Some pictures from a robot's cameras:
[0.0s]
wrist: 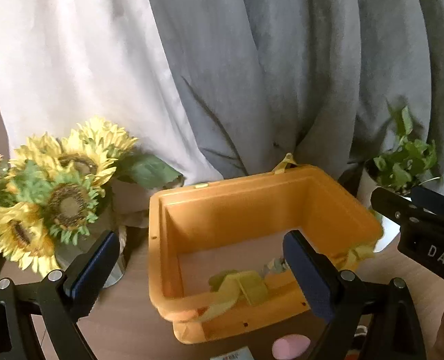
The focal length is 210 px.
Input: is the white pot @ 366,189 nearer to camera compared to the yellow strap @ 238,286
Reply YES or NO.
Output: NO
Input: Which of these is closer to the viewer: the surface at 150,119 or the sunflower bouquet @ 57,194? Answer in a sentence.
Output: The sunflower bouquet @ 57,194 is nearer.
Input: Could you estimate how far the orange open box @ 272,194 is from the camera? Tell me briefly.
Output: Somewhere near 13.5 inches.
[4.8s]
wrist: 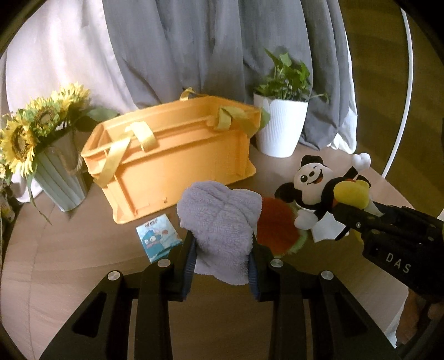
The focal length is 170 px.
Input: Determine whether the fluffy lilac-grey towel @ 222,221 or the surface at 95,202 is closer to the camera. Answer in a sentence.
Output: The fluffy lilac-grey towel @ 222,221 is the nearer one.
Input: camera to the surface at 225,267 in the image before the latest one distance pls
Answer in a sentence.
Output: That's 13.3 inches.
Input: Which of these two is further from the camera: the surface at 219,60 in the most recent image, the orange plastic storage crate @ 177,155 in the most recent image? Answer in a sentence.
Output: That would be the surface at 219,60 in the most recent image.
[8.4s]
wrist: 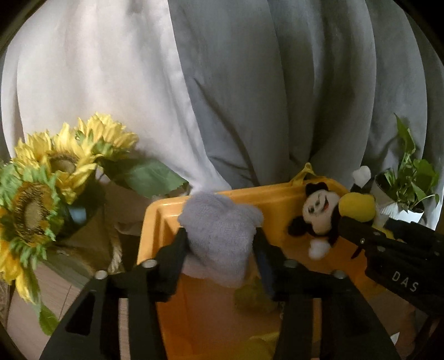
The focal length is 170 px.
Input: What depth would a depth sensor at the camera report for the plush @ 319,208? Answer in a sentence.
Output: That's 7.1 inches.
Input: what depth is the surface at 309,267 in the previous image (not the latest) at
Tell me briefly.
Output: 7.6 inches or so.
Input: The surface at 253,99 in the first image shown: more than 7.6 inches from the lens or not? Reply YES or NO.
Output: YES
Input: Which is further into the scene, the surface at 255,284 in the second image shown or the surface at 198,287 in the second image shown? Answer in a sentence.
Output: The surface at 198,287 in the second image shown is more distant.
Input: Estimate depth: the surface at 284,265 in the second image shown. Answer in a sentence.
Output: It's about 2.9 inches away.
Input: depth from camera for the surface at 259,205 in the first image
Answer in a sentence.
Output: It's 13.7 inches away.
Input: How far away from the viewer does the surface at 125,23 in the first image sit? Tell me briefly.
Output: Estimated at 8.8 inches.
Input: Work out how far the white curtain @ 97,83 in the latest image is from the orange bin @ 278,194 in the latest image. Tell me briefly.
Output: About 12.7 inches.
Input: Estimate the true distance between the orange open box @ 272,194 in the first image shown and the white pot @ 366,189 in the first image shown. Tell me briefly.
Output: Just about 7.0 inches.
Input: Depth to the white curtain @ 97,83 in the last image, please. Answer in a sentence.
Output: The white curtain @ 97,83 in the last image sits about 6.9 inches away.
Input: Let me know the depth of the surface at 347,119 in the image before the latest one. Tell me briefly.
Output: Depth: 16.0 inches.
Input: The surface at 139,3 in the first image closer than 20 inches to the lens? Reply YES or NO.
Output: YES
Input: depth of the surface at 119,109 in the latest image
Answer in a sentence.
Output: That's 7.5 inches.
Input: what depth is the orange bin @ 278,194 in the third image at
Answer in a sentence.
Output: The orange bin @ 278,194 in the third image sits about 8.9 inches away.
